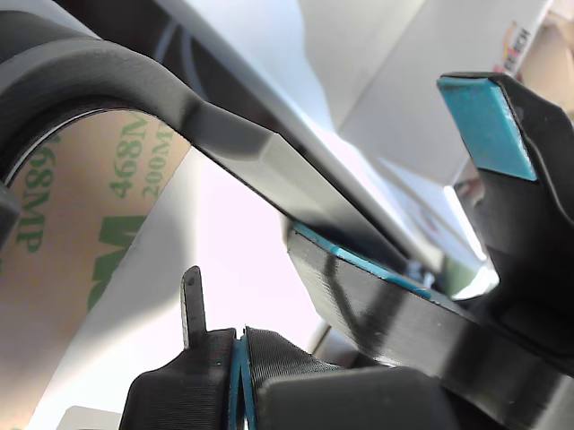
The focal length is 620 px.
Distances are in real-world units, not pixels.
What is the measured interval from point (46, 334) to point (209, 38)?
0.17 metres

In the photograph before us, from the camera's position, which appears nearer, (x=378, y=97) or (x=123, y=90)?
(x=123, y=90)

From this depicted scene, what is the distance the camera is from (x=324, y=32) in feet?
0.98

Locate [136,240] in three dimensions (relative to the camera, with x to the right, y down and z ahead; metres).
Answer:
(-0.033, 0.002, 0.123)

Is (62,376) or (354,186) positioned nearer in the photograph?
(62,376)

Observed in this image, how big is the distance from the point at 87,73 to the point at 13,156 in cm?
2.1

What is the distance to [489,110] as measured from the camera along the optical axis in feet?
0.51

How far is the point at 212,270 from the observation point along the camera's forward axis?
146 mm

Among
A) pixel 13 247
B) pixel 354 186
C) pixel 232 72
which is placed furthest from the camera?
pixel 354 186

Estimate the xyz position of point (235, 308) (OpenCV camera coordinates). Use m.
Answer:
(-0.016, 0.021, 0.160)

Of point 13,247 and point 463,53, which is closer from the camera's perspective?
point 13,247

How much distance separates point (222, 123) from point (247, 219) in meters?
0.03

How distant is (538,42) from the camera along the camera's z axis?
31.8cm

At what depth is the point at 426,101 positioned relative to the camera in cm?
32.7

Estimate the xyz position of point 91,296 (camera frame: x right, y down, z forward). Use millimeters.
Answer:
(-41, 13, 118)

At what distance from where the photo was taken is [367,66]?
0.34m

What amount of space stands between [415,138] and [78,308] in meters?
0.24

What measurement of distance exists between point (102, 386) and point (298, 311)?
7.0 centimetres

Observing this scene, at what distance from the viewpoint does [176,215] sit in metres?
0.13

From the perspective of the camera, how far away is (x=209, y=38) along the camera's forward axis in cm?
25.1

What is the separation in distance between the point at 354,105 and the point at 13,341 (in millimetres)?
269

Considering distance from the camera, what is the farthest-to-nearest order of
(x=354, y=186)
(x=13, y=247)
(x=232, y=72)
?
1. (x=354, y=186)
2. (x=232, y=72)
3. (x=13, y=247)

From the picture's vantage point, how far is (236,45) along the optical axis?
10.31 inches
